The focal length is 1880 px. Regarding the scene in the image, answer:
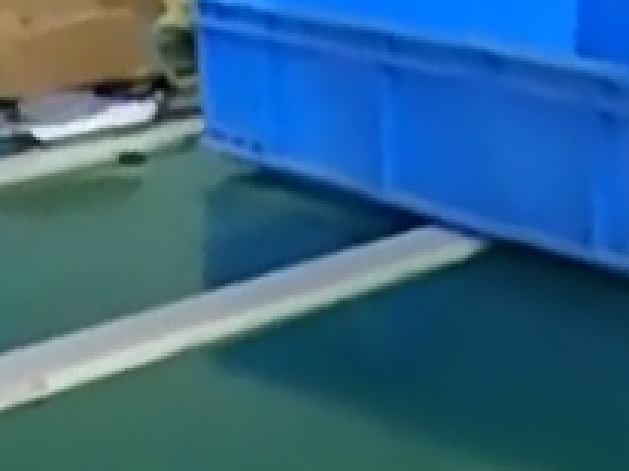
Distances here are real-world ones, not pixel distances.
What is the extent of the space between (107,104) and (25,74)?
70mm

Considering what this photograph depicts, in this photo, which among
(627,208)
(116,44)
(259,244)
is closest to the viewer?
(627,208)

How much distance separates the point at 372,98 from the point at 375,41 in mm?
37

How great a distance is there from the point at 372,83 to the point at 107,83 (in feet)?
1.33

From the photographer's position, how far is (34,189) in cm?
135.5

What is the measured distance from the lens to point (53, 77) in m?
1.52

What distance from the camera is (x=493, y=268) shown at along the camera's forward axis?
114.9cm

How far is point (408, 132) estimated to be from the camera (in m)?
1.18

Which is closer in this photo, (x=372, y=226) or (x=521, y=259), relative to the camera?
(x=521, y=259)

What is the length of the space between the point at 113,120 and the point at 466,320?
1.364 ft

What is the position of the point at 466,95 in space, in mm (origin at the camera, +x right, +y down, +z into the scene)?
(91, -84, 1134)

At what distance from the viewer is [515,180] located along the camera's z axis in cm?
112.4

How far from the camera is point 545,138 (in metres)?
1.09

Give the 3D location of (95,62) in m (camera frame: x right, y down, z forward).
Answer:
(-0.179, -0.142, 1.538)

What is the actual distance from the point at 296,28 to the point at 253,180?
12.0cm

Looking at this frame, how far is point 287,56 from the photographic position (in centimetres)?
125.3

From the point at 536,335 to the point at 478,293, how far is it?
0.143 ft

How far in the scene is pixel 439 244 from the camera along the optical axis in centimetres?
114.5

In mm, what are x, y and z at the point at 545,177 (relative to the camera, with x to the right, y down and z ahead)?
(134, -33, 1103)

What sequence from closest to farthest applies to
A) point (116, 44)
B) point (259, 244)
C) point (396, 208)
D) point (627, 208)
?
point (627, 208) < point (396, 208) < point (259, 244) < point (116, 44)

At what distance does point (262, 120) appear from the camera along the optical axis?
1282 millimetres

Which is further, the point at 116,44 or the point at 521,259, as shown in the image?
the point at 116,44

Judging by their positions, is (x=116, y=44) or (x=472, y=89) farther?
(x=116, y=44)
